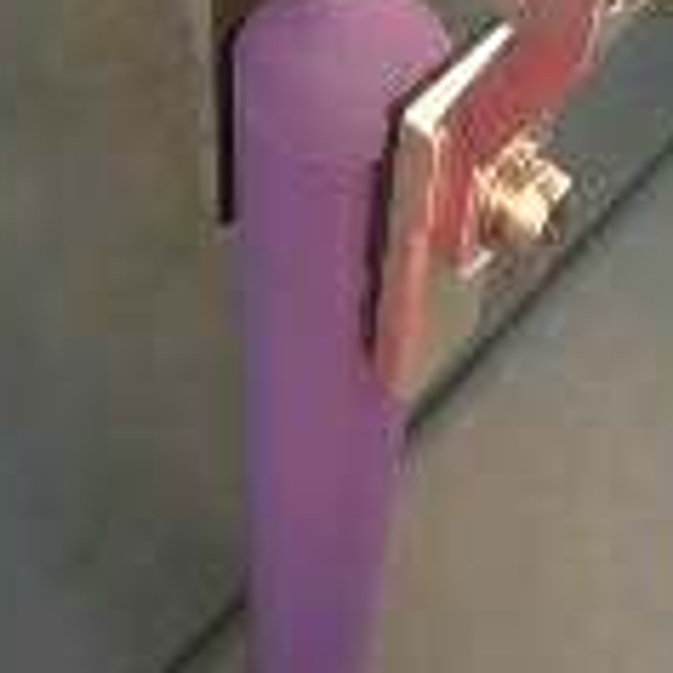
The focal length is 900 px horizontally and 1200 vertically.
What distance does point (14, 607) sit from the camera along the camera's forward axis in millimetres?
212

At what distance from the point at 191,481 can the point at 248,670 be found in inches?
1.73

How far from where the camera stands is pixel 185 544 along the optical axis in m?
0.238

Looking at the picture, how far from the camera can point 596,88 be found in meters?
0.335

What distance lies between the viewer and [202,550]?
0.241 m

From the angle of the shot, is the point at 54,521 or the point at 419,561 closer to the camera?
the point at 54,521

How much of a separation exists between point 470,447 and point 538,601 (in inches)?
1.76

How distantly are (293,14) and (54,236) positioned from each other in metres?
0.103

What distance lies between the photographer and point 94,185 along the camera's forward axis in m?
0.225

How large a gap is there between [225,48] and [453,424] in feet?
0.570

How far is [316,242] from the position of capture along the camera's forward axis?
5.28 inches

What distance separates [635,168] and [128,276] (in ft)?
0.683

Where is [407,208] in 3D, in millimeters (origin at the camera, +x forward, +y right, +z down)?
(122, 9, -13)

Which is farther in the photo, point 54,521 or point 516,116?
point 54,521

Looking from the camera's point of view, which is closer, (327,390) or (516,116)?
(516,116)

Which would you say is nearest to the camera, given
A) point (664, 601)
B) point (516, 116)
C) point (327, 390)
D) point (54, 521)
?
point (516, 116)

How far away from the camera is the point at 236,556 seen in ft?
0.811

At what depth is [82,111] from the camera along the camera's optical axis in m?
0.224

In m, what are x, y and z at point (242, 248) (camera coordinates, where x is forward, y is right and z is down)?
(0.148, -0.016, -0.011)

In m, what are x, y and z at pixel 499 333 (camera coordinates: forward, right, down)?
(0.312, 0.055, 0.000)

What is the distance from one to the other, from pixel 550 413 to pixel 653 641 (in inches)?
2.57

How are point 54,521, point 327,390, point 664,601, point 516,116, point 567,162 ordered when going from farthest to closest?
point 567,162 > point 664,601 > point 54,521 > point 327,390 > point 516,116

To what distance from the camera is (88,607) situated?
8.76 inches
